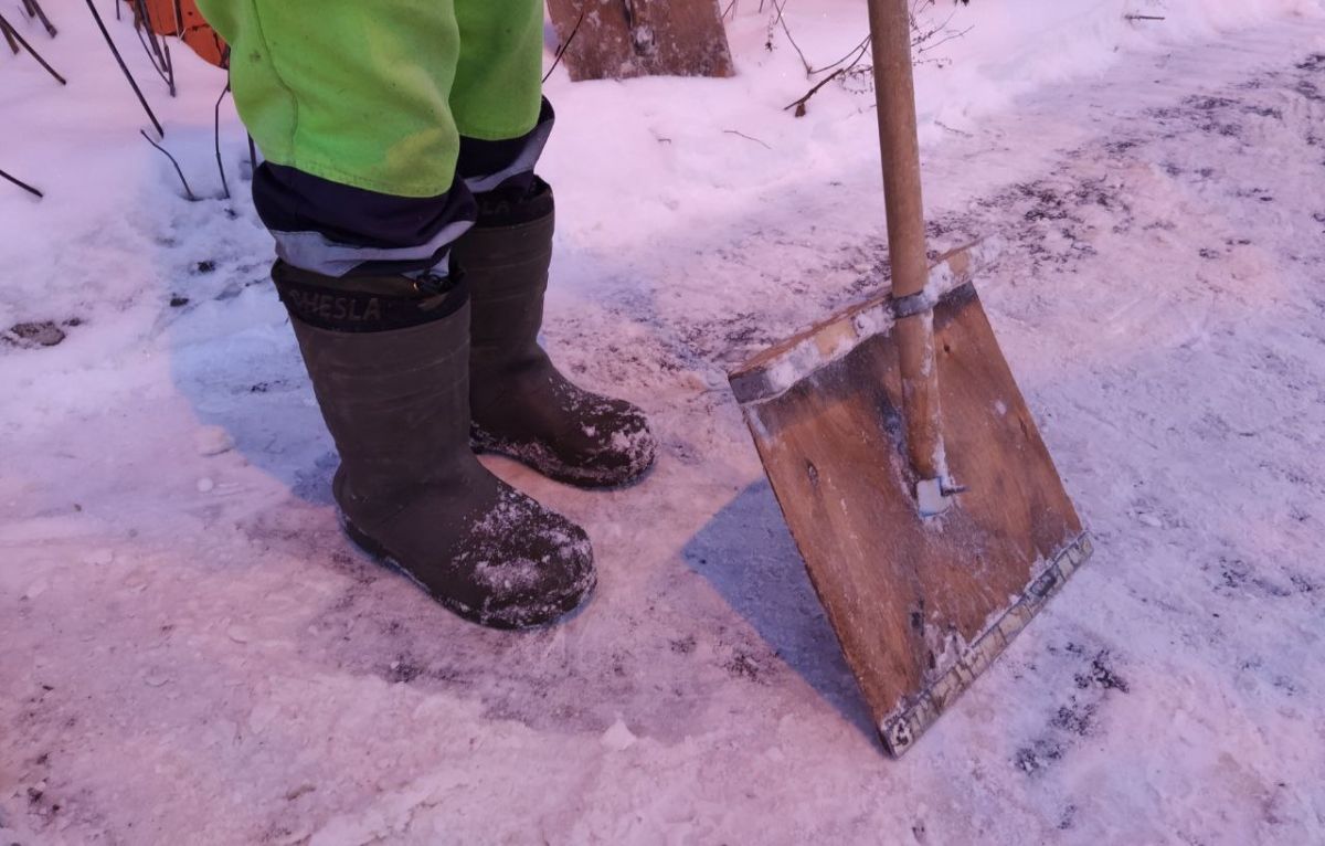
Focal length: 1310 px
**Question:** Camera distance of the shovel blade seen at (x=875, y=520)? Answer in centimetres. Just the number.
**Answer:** 106.4

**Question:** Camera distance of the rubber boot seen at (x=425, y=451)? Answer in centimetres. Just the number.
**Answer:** 114.9

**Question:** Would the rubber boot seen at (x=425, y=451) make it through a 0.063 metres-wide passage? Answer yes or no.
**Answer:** No.

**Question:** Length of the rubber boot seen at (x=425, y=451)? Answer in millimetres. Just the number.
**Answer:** 378

